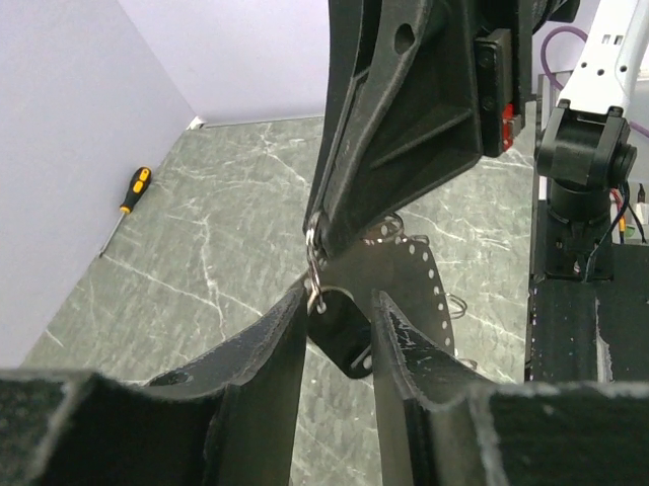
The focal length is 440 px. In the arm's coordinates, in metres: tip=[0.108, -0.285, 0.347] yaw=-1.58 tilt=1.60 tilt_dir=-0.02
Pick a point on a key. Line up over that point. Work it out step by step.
Key: pixel (342, 342)
Spot straight below the gripper: below the image
Error right in the image ≈ -0.010 m
Error up in the image ≈ 0.002 m
Image right, in the arm's axes = (cos(yaw), sin(yaw)) = (cos(-1.58), sin(-1.58)) = (-0.009, -1.000)
Image up, in the arm's axes = (-sin(yaw), cos(yaw)) = (1.000, -0.009)
Move = error right × image right + error up × image up = -0.010 × (-0.009, -1.000) + 0.002 × (1.000, -0.009) = (0.002, 0.010) m
Target = tip + move = (0.108, -0.285) + (0.002, 0.010) = (0.110, -0.275) m
Length of the move = √(0.002² + 0.010²) = 0.010 m
Already lined up (within 0.02 m)? 0.010 < 0.02, so yes
